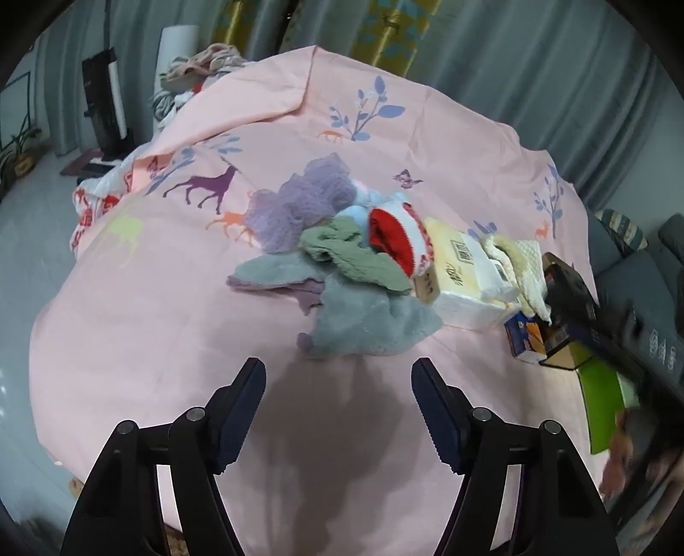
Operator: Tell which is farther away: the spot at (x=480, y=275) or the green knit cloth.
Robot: The spot at (x=480, y=275).
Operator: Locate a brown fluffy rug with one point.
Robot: Not in view.
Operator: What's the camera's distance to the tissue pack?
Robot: 241mm.
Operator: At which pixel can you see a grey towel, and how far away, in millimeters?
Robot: (x=367, y=320), 207mm
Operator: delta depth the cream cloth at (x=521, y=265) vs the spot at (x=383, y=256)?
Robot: 61mm.
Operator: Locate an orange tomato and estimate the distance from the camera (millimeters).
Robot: No orange tomato in this image.
